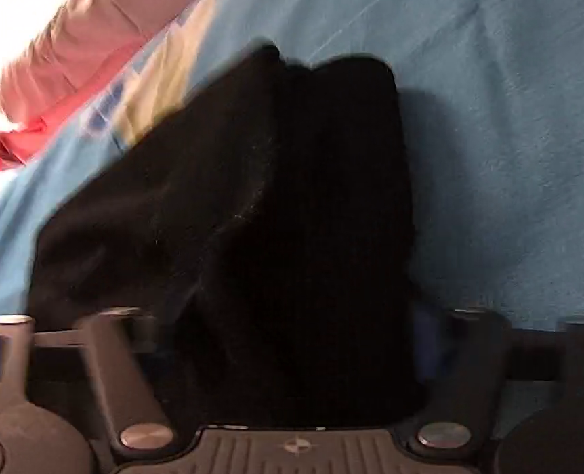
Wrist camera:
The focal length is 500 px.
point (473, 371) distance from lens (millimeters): 75
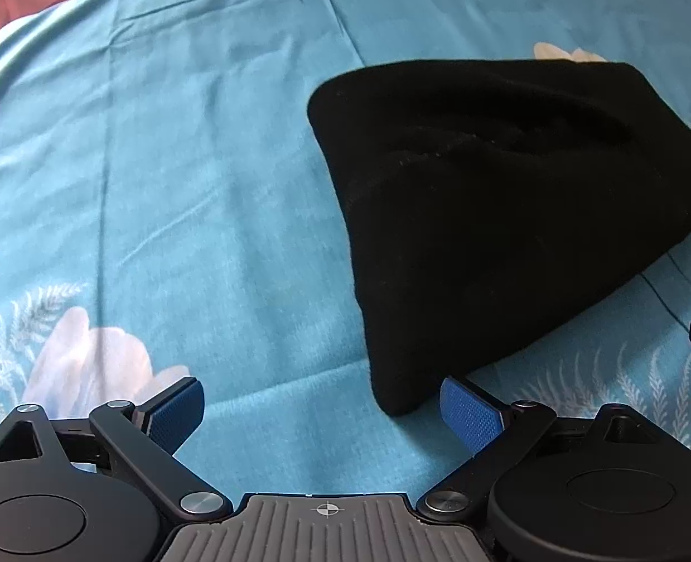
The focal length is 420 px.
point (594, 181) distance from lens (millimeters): 187
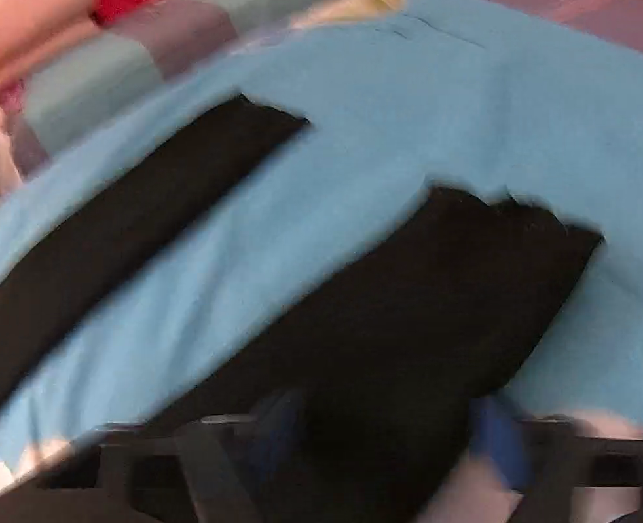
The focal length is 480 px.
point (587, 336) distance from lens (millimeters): 157
